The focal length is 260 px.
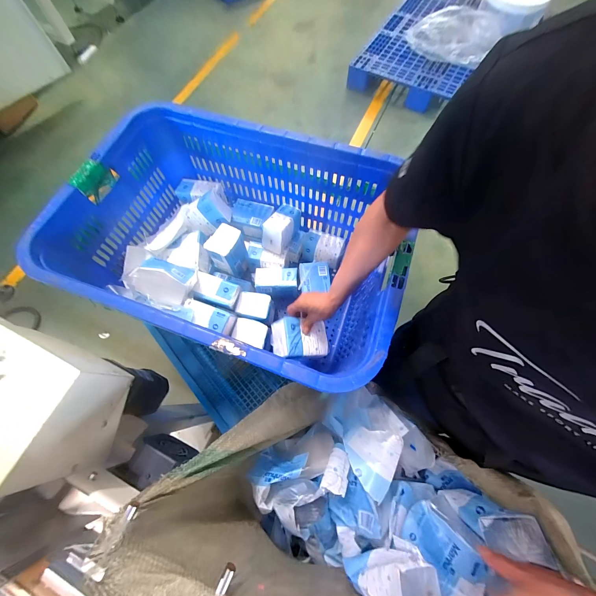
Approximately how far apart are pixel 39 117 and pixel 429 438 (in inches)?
115.05

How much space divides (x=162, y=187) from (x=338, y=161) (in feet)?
1.666

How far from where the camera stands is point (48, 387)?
331 millimetres

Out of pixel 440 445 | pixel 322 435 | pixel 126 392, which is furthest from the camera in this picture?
pixel 322 435

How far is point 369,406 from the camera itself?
1.743ft

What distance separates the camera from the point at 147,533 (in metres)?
0.311

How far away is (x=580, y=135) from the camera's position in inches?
5.59

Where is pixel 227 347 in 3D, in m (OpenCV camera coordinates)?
(-0.114, 0.079, 0.425)

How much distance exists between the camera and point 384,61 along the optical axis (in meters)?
1.896

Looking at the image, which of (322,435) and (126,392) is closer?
(126,392)

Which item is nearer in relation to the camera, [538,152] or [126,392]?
[538,152]

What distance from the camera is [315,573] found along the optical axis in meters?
0.414

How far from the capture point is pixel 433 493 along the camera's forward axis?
50.0cm

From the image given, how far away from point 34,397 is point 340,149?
0.653 meters

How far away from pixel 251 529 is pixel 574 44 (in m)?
0.668

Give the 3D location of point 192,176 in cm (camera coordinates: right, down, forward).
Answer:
(-33.4, -38.3, 83.6)

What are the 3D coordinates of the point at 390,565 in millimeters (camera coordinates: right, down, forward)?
(128, 372, 367)

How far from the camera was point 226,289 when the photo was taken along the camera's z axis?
0.674 m

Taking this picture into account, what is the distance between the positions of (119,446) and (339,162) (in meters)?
0.742

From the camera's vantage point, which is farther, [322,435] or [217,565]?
[322,435]

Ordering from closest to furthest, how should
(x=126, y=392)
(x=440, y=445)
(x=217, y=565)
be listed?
(x=217, y=565) → (x=126, y=392) → (x=440, y=445)

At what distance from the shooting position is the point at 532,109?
155mm

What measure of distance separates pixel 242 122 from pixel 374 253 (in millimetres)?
444
